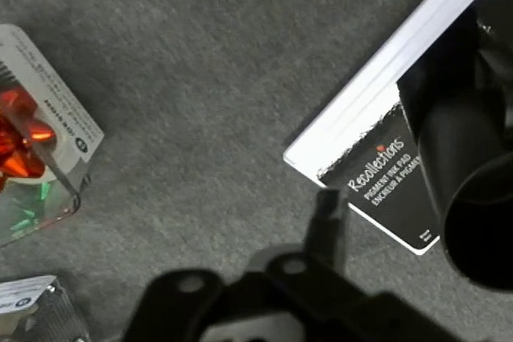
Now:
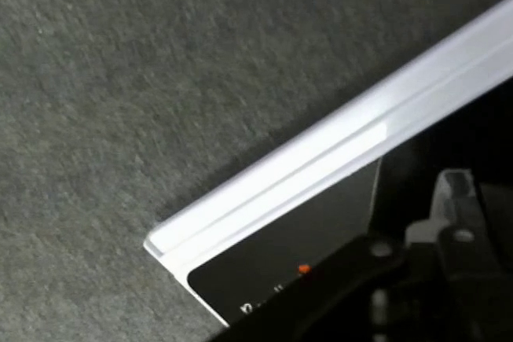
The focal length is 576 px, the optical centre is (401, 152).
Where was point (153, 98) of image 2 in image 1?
[282, 74]
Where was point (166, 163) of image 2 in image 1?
[292, 112]
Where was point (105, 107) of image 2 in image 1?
[254, 85]
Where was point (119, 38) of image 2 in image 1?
[259, 42]
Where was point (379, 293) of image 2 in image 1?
on the gripper
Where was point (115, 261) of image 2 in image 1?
[266, 184]
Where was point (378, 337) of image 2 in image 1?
on the gripper
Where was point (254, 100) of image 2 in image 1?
[339, 62]
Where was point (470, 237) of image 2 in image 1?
on the gripper
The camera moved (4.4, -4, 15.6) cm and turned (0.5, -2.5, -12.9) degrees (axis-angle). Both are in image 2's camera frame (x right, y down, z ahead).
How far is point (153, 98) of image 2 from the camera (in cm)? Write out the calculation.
Same point in image 1: (282, 74)
Lens distortion: small
With the camera's turn undone = (282, 74) rotated by (-0.5, 2.5, 12.9) degrees = (328, 58)
Parallax in x = 328 - 153 = 175 px
Pixels from centre = 328 - 401 = -73 px
Depth = (focal length · move right - pixels from centre · move ahead) / parallax = (576 · 4.4 - (-73) · 15.6) / 175 = (2534.4 - (-1138.8)) / 175 = 3673.2 / 175 = 21.0 cm
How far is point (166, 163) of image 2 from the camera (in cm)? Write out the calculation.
Same point in image 1: (292, 112)
Lens distortion: small
With the camera's turn undone = (292, 112) rotated by (-0.5, 2.5, 12.9) degrees = (329, 97)
Parallax in x = 329 - 166 = 163 px
Pixels from centre = 329 - 401 = -72 px
Depth = (focal length · move right - pixels from centre · move ahead) / parallax = (576 · 4.4 - (-72) · 15.6) / 163 = (2534.4 - (-1123.2)) / 163 = 3657.6 / 163 = 22.4 cm
